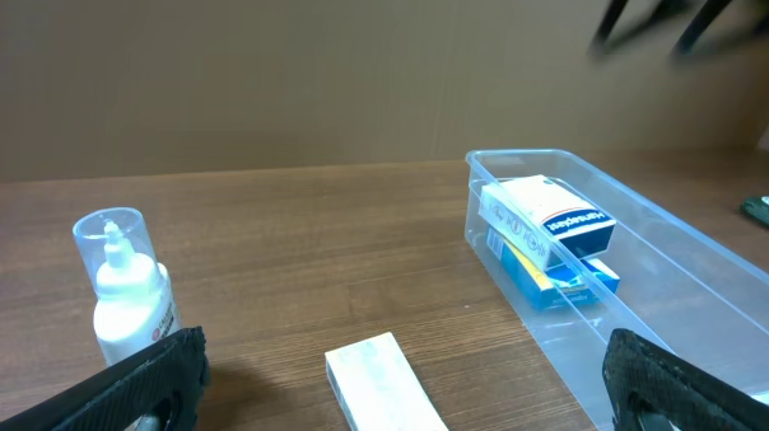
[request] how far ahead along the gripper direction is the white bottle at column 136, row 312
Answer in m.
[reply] Around 0.092 metres.
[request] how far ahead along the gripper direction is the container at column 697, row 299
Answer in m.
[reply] Around 0.187 metres.
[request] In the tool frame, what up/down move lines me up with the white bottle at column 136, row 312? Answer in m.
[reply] Down by 0.070 metres.
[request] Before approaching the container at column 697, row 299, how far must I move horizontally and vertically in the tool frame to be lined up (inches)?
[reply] Right by 9.0 inches; down by 5.5 inches.
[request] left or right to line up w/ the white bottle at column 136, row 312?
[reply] Left.
